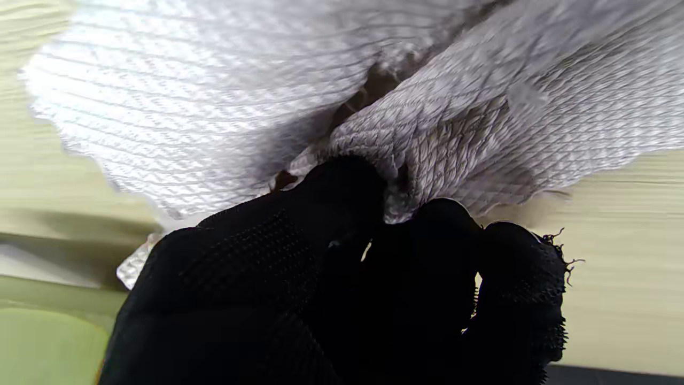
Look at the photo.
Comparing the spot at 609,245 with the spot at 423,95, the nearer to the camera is the spot at 423,95.
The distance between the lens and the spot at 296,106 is 9 cm.
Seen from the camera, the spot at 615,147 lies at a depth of 9 cm.
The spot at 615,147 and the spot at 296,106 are 10 cm apart.
